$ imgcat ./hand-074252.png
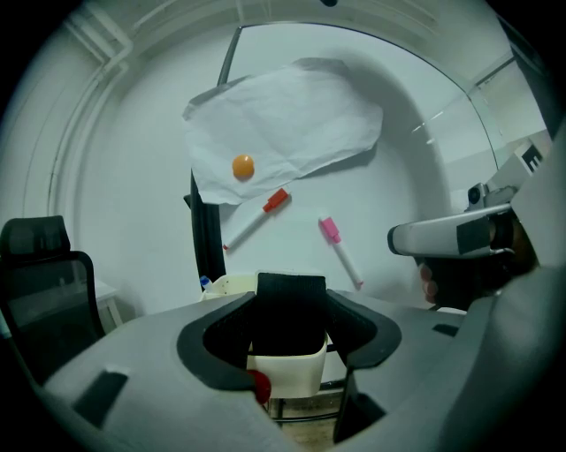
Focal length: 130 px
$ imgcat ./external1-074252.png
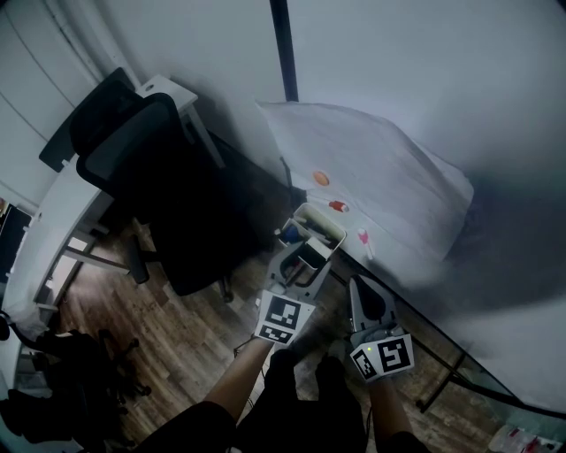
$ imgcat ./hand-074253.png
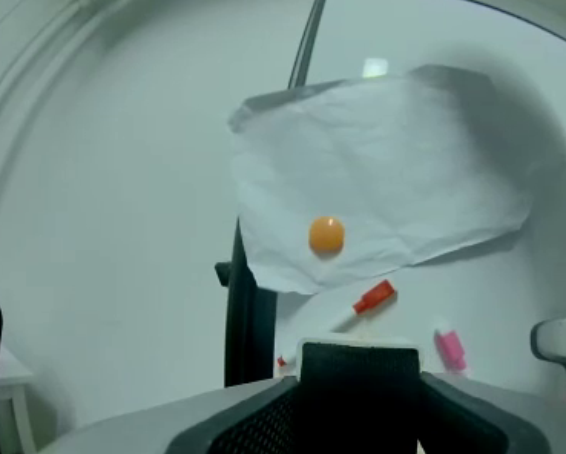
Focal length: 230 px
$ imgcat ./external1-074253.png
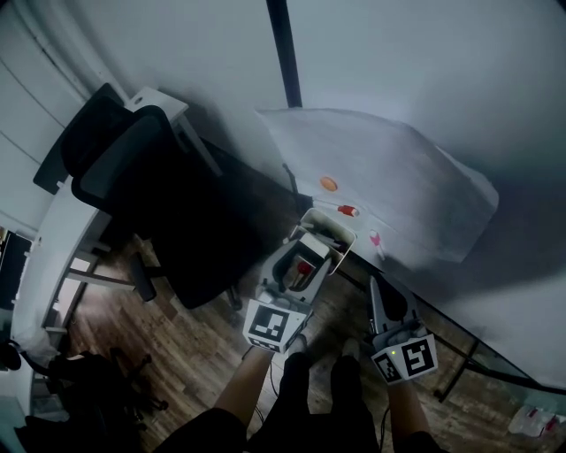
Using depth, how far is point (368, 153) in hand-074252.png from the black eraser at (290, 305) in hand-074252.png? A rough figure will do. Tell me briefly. Looks like 22 cm.
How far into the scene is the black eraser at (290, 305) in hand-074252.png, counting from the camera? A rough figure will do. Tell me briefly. The black eraser at (290, 305) in hand-074252.png sits about 9 cm away.
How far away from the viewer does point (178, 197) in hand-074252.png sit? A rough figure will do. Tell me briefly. It's 18 cm away.
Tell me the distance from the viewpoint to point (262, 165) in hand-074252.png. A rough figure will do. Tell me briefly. I'd say 17 cm.
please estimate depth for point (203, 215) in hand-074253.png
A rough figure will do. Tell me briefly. I'd say 25 cm.
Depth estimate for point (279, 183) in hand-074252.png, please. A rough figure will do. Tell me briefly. Depth: 17 cm.
